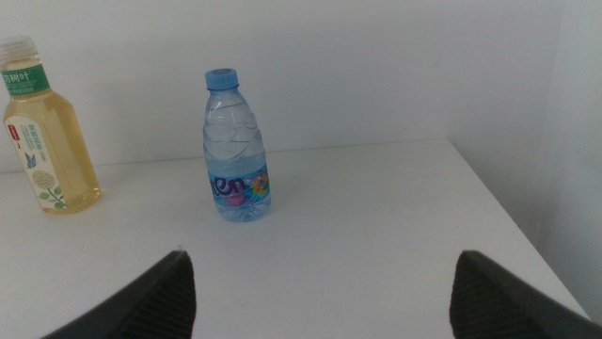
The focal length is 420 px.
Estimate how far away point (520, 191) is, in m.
0.697
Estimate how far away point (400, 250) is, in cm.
42.2
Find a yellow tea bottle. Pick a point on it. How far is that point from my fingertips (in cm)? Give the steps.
Where the fingertips would meet: pixel (324, 282), depth ≈ 11.9 cm
Yellow tea bottle: pixel (41, 127), depth ≈ 47.8 cm
Ahead = object depth - fingertip depth = 47.8 - 11.9 = 35.9 cm
Right of the fingertips ≈ -29.6 cm
Down from the fingertips ≈ -7.8 cm
Straight-line distance = sqrt(ahead^2 + right^2 + down^2) = sqrt(35.9^2 + (-29.6)^2 + (-7.8)^2) = 47.2 cm
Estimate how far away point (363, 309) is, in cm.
35.4
